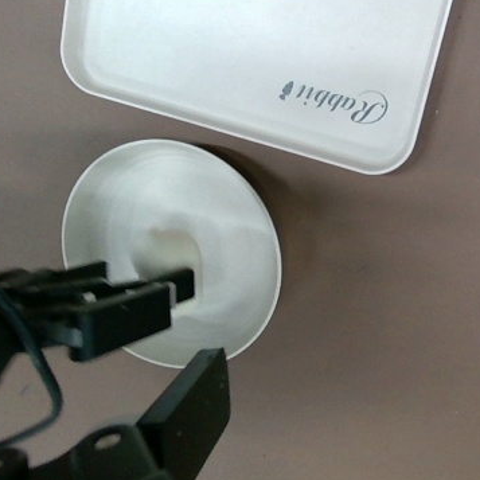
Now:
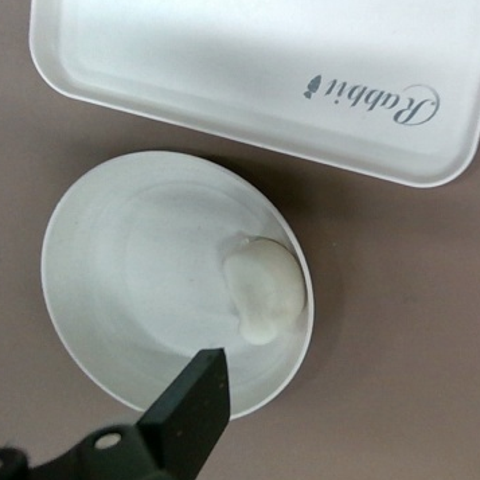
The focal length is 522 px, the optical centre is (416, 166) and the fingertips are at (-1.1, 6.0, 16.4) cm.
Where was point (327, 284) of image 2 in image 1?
[294, 256]
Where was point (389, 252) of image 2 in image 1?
[344, 229]
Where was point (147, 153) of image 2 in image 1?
[151, 141]
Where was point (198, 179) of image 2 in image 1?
[192, 164]
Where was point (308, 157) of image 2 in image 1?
[281, 148]
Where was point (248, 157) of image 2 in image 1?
[232, 147]
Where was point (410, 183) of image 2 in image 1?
[362, 171]
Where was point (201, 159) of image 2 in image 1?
[195, 147]
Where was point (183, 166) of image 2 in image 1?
[180, 152]
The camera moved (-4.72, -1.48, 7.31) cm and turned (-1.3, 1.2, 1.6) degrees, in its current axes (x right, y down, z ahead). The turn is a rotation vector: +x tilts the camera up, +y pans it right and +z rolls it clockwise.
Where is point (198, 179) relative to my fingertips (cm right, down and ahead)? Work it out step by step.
Same point in image 1: (192, 164)
Lens distortion: small
Corrected for the turn = (192, 164) rotated by (1.3, -1.2, -1.6) degrees = (179, 159)
Parallax in y = 159 - 179 = -20 px
Pixels from centre = 159 - 166 = -7 px
Depth = (focal length * move down - pixels from centre * move ahead) / parallax = (522 * (-1.48) - (-7) * 7.31) / (-20) = (-772.56 - (-51.17)) / (-20) = -721.39 / (-20) = 36.1 cm
Right of the camera = (x - centre x) * depth / focal length = (198 - 416) * 36.1 / 522 = -15.1 cm
Down from the camera = (y - centre y) * depth / focal length = (179 - 166) * 36.1 / 522 = 0.9 cm
Offset = (right, down, depth) - fingertips = (-15.1, 0.9, 36.1) - (-1.1, 6.0, 16.4) = (-14.0, -5.1, 19.7) cm
Would closing now pinch that exact spot? no
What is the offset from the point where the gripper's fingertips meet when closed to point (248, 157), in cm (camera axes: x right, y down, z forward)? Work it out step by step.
Same point in image 1: (232, 147)
Lens distortion: small
Corrected for the turn = (232, 147) rotated by (1.3, -1.2, -1.6) degrees = (219, 140)
Parallax in x = 219 - 248 = -29 px
Pixels from centre = 219 - 416 = -197 px
Depth = (focal length * move right - pixels from centre * move ahead) / parallax = (522 * (-4.72) - (-197) * 7.31) / (-29) = (-2463.84 - (-1440.07)) / (-29) = -1023.77 / (-29) = 35.3 cm
Right of the camera = (x - centre x) * depth / focal length = (248 - 416) * 35.3 / 522 = -11.4 cm
Down from the camera = (y - centre y) * depth / focal length = (157 - 166) * 35.3 / 522 = -0.6 cm
Offset = (right, down, depth) - fingertips = (-11.4, -0.6, 35.3) - (-1.1, 6.0, 16.4) = (-10.3, -6.6, 18.9) cm
Would closing now pinch that exact spot? no
